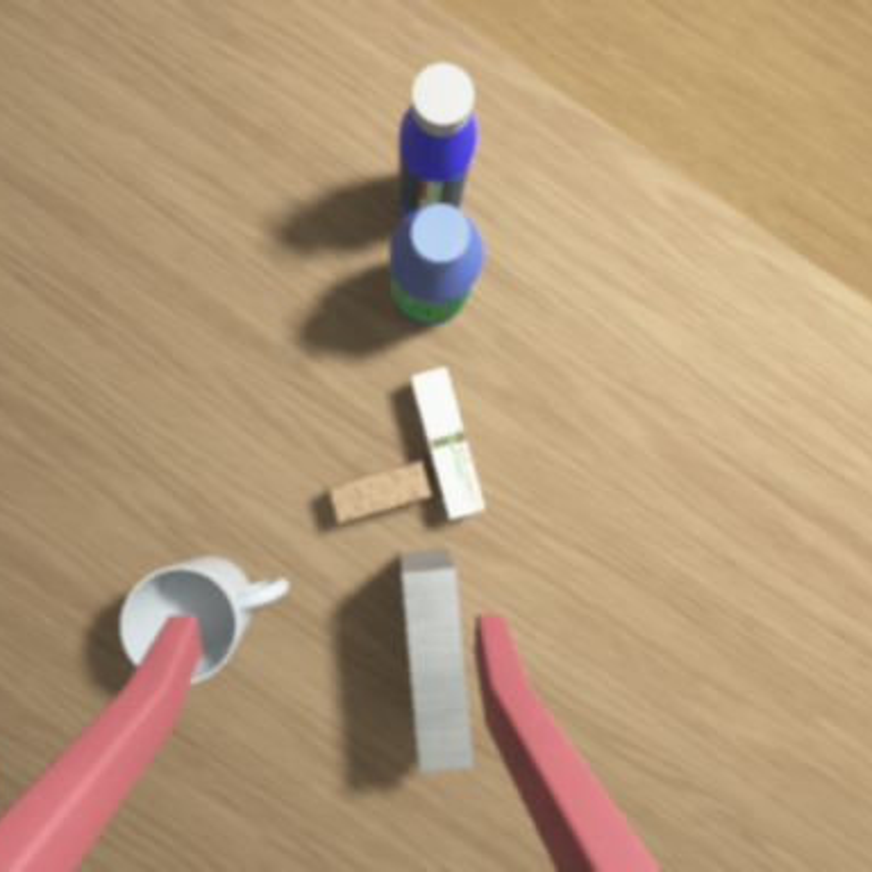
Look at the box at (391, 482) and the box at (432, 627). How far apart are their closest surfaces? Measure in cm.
roughly 3.3 centimetres
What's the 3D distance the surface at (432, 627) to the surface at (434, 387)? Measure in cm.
roughly 15.2 centimetres
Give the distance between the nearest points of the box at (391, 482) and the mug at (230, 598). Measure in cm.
roughly 5.0 centimetres
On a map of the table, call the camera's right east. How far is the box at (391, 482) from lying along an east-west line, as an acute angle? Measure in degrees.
roughly 16°
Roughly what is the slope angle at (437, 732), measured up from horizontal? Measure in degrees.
roughly 0°
